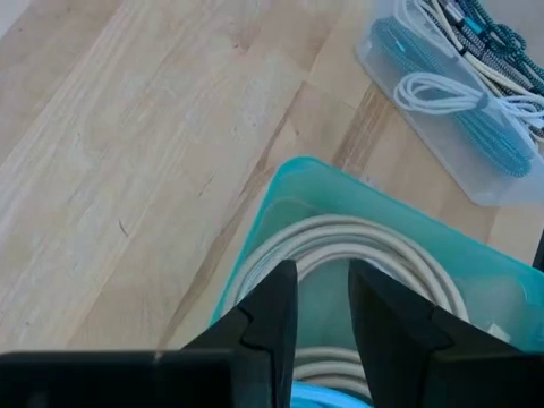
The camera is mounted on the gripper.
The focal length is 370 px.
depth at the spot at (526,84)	0.296 meters
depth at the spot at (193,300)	0.239 meters
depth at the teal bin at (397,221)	0.263 meters
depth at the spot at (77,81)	0.253 meters
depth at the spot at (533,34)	0.328 meters
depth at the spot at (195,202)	0.251 meters
